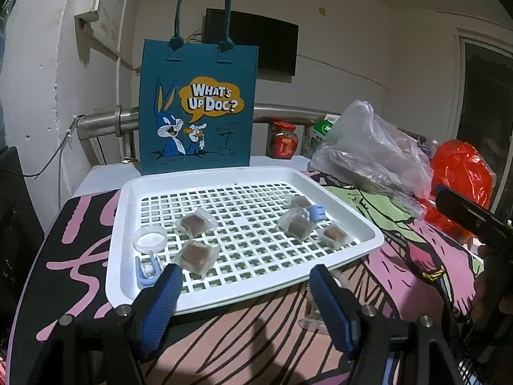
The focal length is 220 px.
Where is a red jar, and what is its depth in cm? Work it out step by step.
Pixel: (283, 139)
Endpoints: (267, 138), (298, 141)
Span in pixels = √((298 − 267)² + (141 − 138)²) = 31 px
Real span ≈ 8.7 cm
Distance = focal length × real span / span in pixels = 220 × 8.7 / 31 = 61.7 cm
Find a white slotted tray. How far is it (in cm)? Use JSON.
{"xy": [257, 261], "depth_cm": 23.1}
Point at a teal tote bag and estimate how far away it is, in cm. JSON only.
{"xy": [196, 98], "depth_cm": 42.4}
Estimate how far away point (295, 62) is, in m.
1.453
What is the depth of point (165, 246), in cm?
23.2
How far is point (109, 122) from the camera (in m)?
0.425
